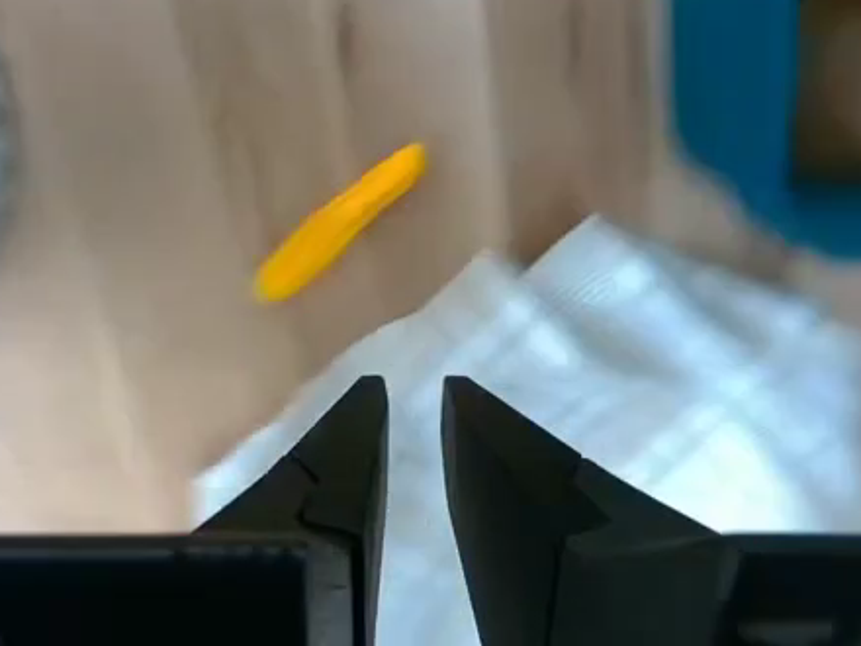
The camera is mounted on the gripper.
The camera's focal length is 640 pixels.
Q1. Which way should you move, and how far in each direction, so you point directly at the blue container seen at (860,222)?
a) left by 9.8 cm; down by 2.4 cm
b) right by 9.8 cm; up by 2.4 cm
c) left by 9.8 cm; up by 2.4 cm
d) right by 9.8 cm; down by 2.4 cm
A1. b

